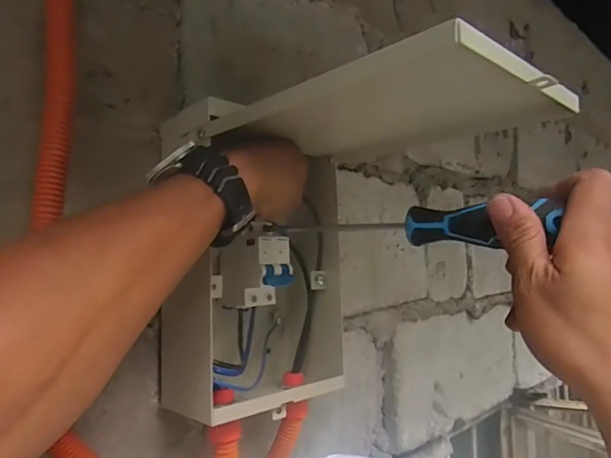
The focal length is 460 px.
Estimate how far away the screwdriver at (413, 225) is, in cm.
34.0
